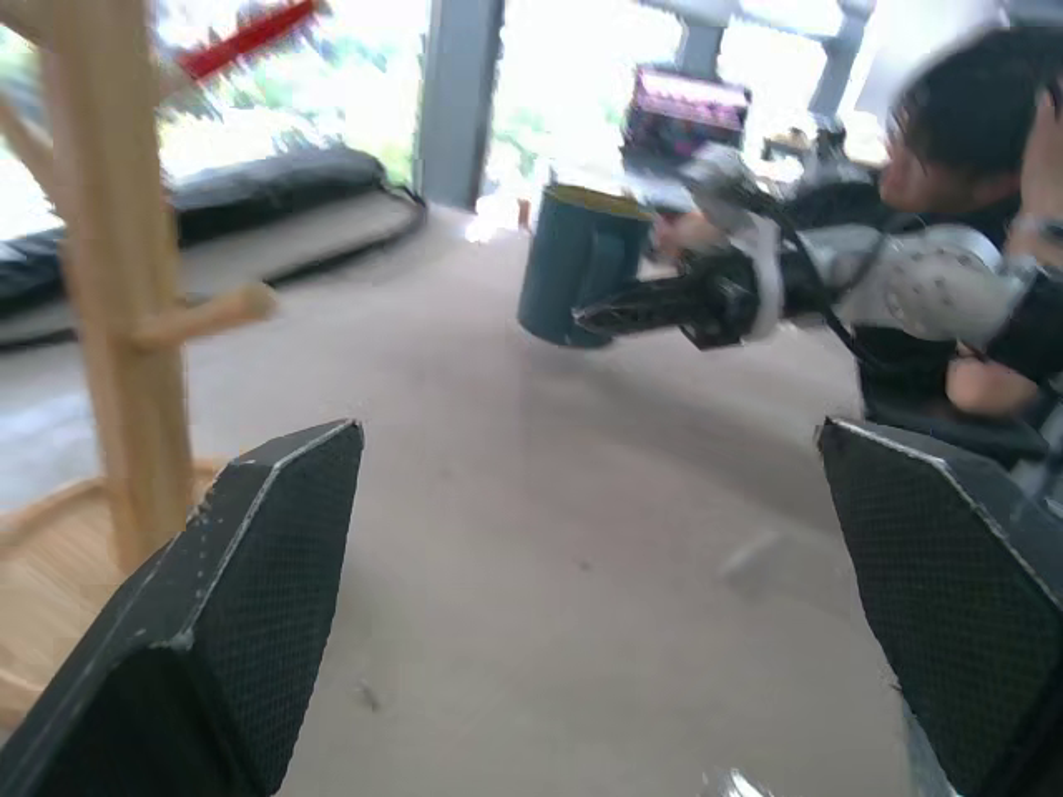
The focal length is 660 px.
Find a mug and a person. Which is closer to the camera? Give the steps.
Mug: at (573, 268), depth ≈ 43.5 cm
Person: at (955, 146), depth ≈ 84.8 cm
Comparison: 43.5 < 84.8
Answer: mug
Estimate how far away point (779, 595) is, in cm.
29.3
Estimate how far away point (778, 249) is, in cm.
38.6
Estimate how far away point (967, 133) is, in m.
0.839
